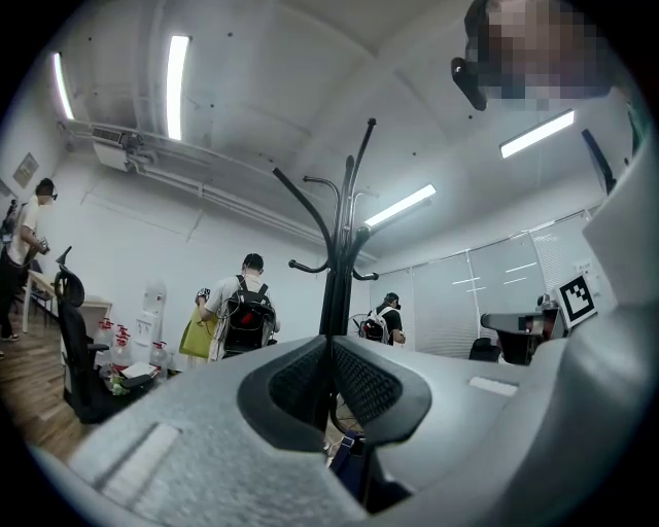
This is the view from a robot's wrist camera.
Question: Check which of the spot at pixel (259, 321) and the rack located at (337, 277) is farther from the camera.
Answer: It's the spot at pixel (259, 321).

